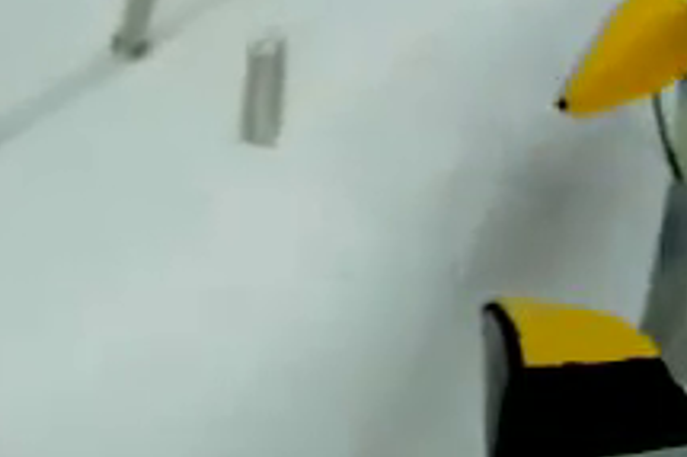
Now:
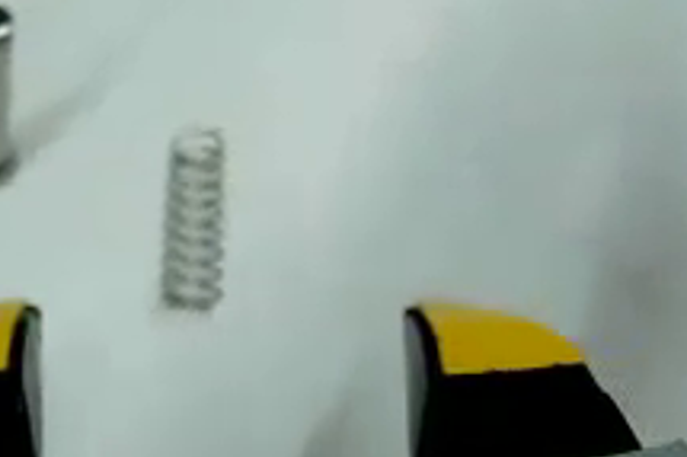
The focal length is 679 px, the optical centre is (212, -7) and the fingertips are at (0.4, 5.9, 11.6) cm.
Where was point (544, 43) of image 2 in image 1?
[537, 33]
